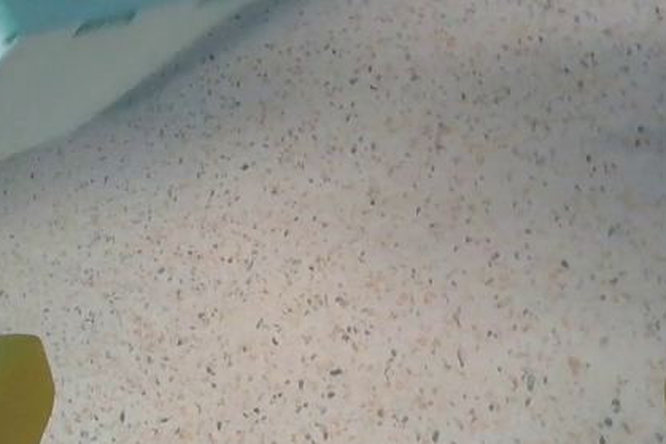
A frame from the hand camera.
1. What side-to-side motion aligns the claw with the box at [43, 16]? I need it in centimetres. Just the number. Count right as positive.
-7.6
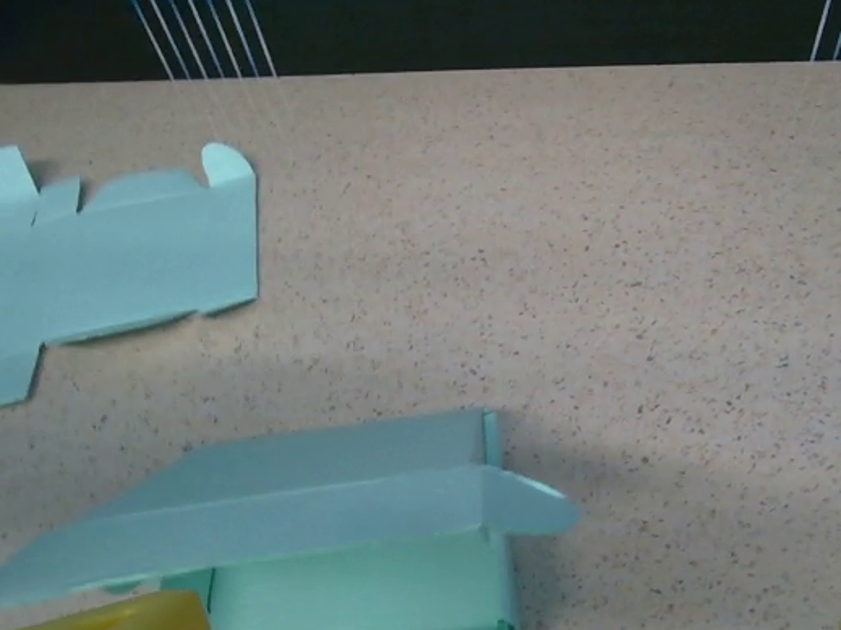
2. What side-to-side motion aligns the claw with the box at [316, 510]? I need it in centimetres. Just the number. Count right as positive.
-6.1
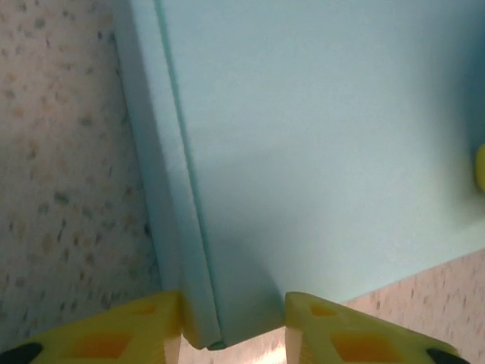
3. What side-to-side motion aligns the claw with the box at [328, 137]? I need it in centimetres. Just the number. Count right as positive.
2.9
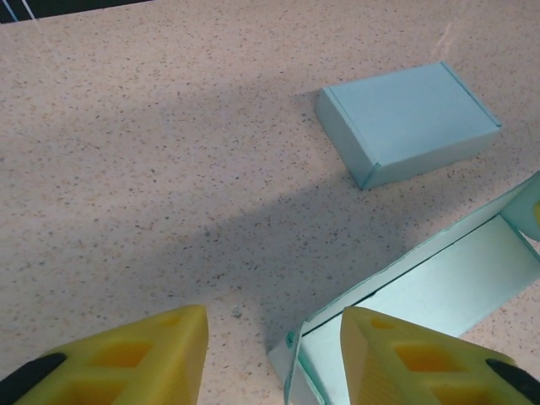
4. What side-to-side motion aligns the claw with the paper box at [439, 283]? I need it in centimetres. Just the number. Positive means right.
8.7
